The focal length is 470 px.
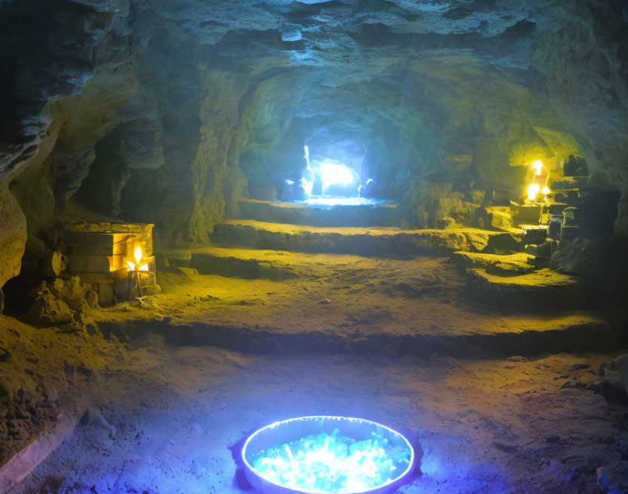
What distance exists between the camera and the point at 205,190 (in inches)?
410

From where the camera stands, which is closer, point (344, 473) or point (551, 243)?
point (344, 473)

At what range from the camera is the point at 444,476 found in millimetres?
3487

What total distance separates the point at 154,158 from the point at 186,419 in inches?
215

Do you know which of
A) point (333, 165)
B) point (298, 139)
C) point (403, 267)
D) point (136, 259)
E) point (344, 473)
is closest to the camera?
point (344, 473)

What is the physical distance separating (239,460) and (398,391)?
203 centimetres

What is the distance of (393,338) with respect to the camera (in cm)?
611

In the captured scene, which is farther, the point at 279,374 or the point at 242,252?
the point at 242,252

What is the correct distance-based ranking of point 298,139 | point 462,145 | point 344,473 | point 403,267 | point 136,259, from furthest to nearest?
point 298,139 → point 462,145 → point 403,267 → point 136,259 → point 344,473

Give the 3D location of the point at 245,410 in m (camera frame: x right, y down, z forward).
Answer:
(-0.66, 1.59, 4.60)

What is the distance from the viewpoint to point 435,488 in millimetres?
3341

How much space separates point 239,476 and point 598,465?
2.49 m

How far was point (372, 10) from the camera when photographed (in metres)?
6.31

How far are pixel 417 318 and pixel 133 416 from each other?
398 cm

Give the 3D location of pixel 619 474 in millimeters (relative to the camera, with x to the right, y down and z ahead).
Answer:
(1861, 1386, 2914)

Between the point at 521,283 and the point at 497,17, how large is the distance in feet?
12.1

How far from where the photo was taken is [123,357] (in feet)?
17.7

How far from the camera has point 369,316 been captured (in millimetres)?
6863

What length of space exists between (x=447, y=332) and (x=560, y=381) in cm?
142

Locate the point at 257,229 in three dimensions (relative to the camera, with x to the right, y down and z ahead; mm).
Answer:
(-1268, -389, 10531)

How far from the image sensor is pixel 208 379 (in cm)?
519

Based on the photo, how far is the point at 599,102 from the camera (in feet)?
18.1

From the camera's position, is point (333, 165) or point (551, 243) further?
point (333, 165)
